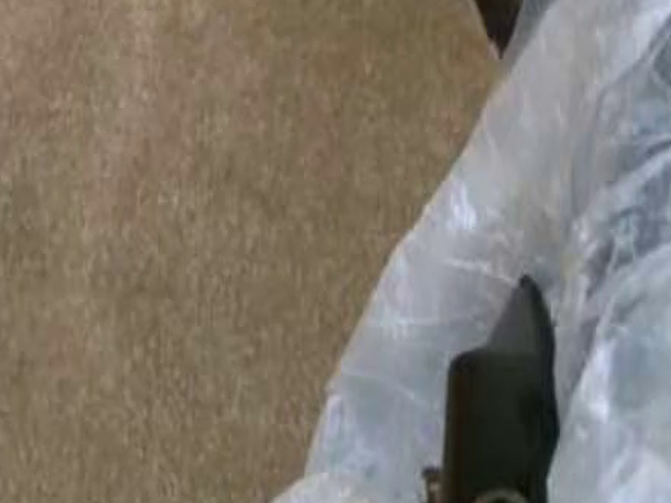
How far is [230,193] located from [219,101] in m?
0.044

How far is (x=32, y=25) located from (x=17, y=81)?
0.027 meters

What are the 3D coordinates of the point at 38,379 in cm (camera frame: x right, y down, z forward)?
(-14.0, 4.8, 38.9)

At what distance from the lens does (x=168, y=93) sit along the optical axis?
1.440 ft

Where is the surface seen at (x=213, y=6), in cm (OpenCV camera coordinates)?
(-6.6, -10.4, 45.7)

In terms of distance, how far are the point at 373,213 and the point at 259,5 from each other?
118mm

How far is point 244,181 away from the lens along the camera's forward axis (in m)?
0.422

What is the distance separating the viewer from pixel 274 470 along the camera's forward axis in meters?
0.371

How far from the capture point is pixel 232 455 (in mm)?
374

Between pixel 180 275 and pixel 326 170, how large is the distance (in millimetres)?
88

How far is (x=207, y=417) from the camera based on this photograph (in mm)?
381

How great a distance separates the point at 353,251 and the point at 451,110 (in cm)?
9.0

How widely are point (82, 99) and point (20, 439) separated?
0.141 m

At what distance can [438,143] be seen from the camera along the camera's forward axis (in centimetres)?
43.1

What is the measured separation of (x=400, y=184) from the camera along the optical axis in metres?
0.421

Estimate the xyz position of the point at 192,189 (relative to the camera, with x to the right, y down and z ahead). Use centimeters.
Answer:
(-7.3, -2.4, 42.1)

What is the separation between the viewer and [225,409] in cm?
38.2

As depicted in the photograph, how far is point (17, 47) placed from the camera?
448mm
